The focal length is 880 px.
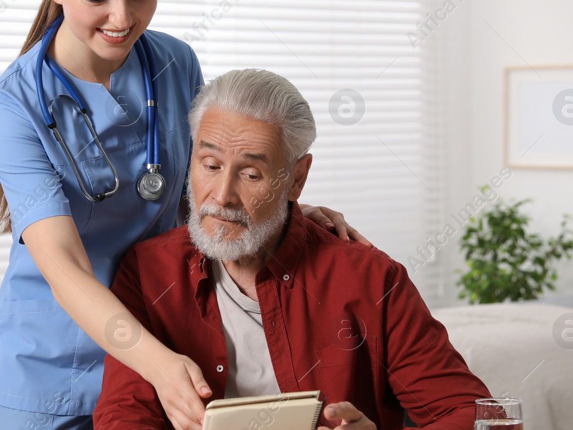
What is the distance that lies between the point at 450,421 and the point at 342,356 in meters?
0.24

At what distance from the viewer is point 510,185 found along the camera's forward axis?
548cm

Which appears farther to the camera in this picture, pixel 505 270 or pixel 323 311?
pixel 505 270

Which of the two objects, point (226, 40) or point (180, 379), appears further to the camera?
point (226, 40)

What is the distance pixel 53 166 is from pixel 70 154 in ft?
0.15

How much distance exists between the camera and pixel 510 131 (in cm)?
547

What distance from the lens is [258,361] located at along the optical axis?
172 cm

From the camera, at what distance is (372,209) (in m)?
5.27

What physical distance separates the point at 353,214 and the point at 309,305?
349 centimetres

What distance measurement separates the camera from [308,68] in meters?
5.02

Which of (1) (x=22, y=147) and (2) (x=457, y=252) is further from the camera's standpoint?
(2) (x=457, y=252)

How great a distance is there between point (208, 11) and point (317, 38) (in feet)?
2.49

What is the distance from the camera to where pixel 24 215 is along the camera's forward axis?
1632 mm

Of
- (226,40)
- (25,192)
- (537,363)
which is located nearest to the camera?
(25,192)

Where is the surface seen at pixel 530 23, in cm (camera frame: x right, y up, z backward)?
(146, 115, -538)

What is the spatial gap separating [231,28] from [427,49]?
1.45 m

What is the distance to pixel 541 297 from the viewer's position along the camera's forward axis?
5185 mm

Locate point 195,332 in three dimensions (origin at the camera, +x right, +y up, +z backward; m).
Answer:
(-0.18, -0.23, -1.73)

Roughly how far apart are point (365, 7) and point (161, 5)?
1378 millimetres

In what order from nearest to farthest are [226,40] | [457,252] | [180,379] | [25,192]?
[180,379] → [25,192] → [226,40] → [457,252]

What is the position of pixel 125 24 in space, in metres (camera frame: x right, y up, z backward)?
(-0.30, 0.35, -1.60)

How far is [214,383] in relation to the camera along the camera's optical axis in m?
1.68

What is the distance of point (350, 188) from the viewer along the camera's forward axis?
5191mm
